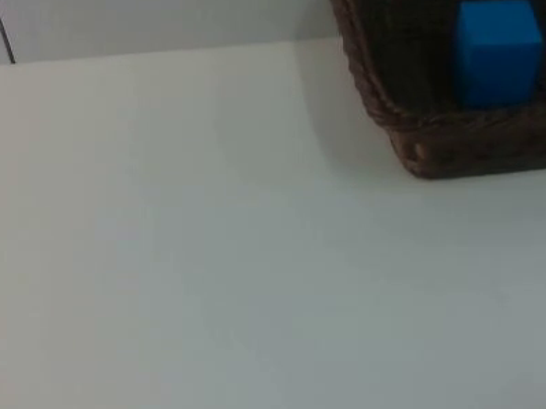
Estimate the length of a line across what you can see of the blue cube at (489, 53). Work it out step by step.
Actual size ≈ 5.7 cm
Endpoints: (456, 53), (541, 53)
Size in the image = 541 − 456 = 85 px
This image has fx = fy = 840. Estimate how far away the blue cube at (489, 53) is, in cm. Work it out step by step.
Distance = focal length × actual size / size in the image = 840 × 5.7 / 85 = 56.3 cm
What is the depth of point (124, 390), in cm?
48.5
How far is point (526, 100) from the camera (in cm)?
60.9
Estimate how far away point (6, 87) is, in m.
0.633
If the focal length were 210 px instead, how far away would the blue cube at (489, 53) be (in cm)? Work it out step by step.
Distance = focal length × actual size / size in the image = 210 × 5.7 / 85 = 14.1 cm
